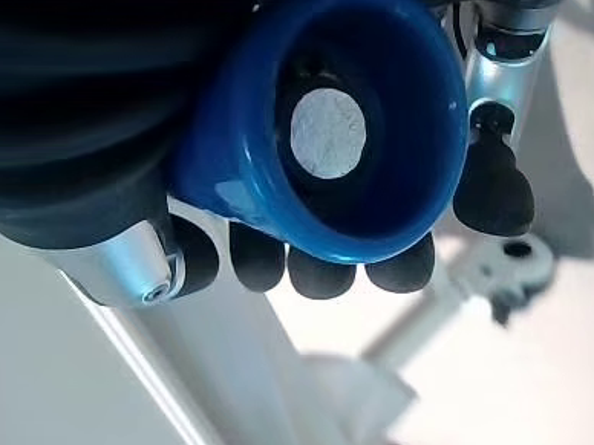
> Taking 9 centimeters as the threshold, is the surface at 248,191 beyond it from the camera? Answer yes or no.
No
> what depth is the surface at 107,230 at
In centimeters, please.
8.2 centimeters
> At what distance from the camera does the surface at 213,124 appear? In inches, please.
2.5 inches
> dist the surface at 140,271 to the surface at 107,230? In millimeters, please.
17 millimeters
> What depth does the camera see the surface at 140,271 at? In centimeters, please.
9.7 centimeters
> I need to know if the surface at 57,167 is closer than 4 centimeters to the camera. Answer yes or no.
No
